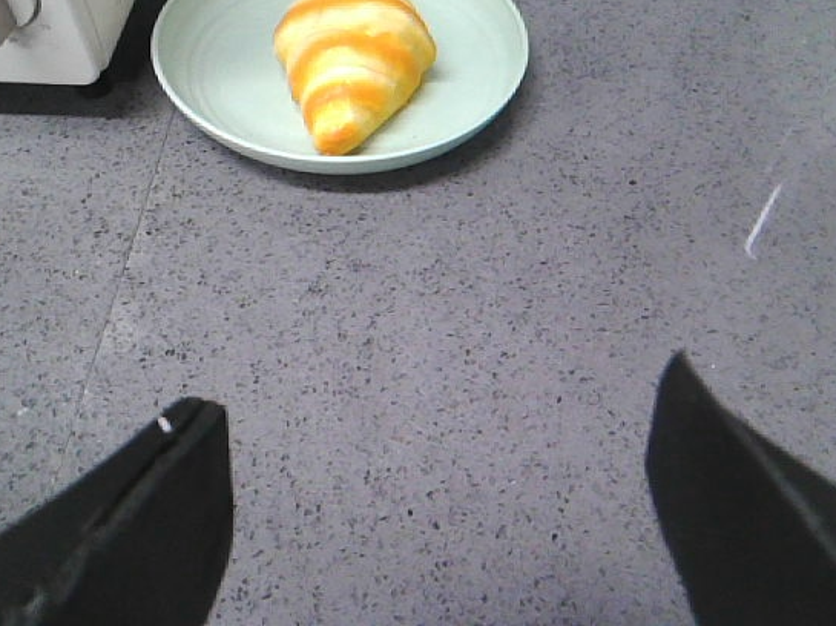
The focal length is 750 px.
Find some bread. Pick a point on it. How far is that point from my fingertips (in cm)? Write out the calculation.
Where the fingertips would meet: at (439, 447), depth: about 11.7 cm
Bread: at (355, 46), depth: about 36.8 cm
Ahead = object depth - fingertip depth = 36.8 - 11.7 = 25.1 cm
Right of the fingertips: about -3.5 cm
Down from the fingertips: about -12.6 cm
Total distance = sqrt(ahead^2 + right^2 + down^2) = sqrt(25.1^2 + (-3.5)^2 + (-12.6)^2) = 28.3 cm
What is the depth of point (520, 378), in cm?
30.6
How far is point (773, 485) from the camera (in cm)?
8.2
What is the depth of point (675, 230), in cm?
36.0
